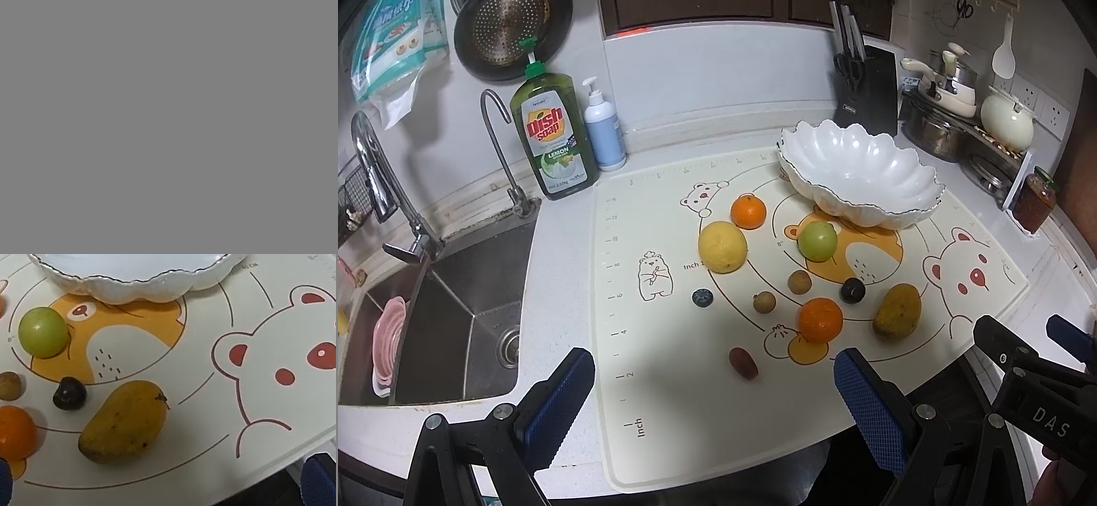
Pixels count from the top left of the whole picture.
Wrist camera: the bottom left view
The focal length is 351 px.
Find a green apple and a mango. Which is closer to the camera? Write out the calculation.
Green apple: pixel (43, 331), depth ≈ 31.1 cm
Mango: pixel (124, 420), depth ≈ 25.0 cm
Comparison: 25.0 < 31.1
Closer: mango
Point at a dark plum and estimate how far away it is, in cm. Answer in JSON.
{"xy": [69, 393], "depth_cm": 28.2}
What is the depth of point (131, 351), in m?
0.338
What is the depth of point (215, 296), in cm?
38.8
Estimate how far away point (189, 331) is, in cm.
35.3
